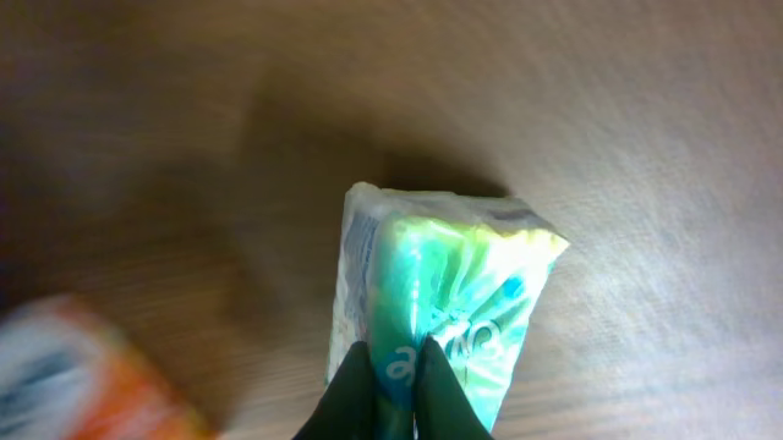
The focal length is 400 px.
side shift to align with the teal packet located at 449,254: 1.3 centimeters to the right
